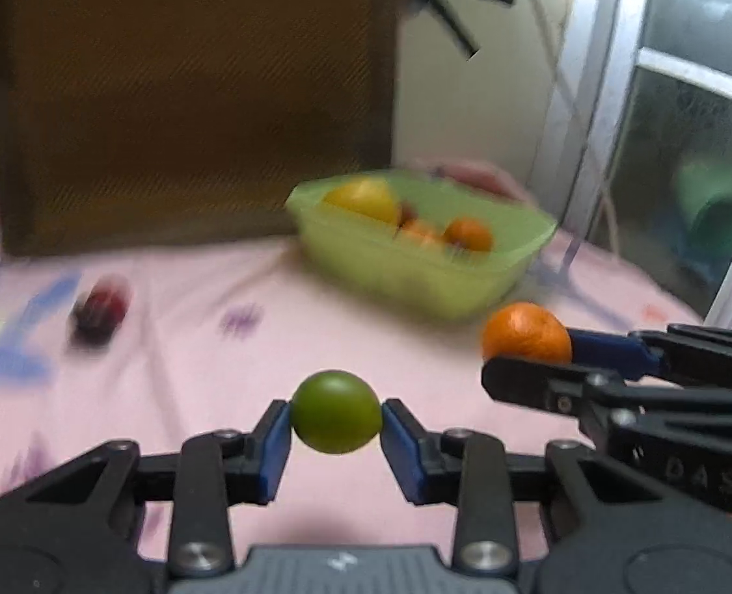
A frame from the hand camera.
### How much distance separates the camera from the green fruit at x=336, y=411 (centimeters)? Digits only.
14.4

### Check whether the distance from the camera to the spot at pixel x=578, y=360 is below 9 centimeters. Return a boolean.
False

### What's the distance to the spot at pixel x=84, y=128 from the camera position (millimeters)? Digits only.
338

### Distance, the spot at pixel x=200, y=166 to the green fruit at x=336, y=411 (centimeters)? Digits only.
33.0

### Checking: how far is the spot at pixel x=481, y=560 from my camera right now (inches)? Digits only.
2.3

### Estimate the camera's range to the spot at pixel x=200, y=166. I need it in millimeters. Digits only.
403

